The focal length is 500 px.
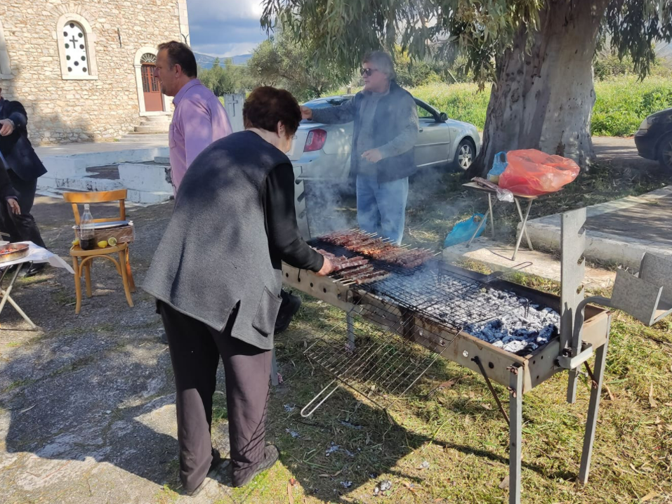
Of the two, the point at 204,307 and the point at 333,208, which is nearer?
the point at 204,307

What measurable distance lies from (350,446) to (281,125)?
1875 millimetres

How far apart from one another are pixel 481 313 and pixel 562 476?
0.96 meters

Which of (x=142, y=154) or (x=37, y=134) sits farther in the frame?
(x=37, y=134)

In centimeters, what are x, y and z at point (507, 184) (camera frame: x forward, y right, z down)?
(550, 190, -74)

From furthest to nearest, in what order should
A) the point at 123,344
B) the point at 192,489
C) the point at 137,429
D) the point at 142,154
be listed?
the point at 142,154, the point at 123,344, the point at 137,429, the point at 192,489

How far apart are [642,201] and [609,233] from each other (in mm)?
2054

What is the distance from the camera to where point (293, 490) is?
2.59 metres

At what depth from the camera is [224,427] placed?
3125mm

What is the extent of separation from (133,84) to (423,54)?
772 inches

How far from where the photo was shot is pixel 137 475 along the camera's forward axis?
2.72 meters

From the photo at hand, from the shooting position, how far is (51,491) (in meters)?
2.61

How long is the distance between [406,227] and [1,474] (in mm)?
5422

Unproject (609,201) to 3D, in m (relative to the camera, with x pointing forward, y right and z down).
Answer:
(7.23, 3.98, -0.73)

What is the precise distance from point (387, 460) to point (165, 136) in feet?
70.3

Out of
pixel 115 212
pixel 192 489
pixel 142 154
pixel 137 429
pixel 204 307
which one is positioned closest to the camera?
pixel 204 307

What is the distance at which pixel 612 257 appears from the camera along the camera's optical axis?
5205 mm

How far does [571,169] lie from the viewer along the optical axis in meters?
5.58

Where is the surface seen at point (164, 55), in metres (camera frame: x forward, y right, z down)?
(3.44, -1.19, -1.37)

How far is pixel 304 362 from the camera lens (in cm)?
384

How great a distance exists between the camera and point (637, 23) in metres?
8.52

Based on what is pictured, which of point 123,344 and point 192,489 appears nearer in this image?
point 192,489

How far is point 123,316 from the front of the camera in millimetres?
4789
